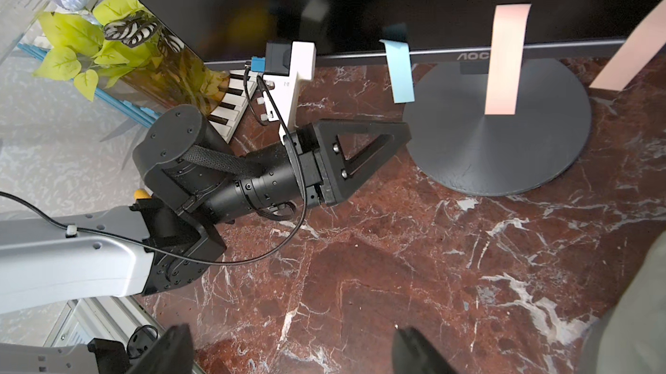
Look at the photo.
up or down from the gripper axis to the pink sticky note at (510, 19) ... up
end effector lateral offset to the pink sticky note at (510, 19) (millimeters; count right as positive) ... 149
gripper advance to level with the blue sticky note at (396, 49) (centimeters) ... 22.8
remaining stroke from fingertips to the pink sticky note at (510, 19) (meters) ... 0.174
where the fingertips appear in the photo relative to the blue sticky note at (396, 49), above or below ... below
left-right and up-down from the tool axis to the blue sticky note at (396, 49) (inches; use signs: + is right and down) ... [3.6, -1.6]
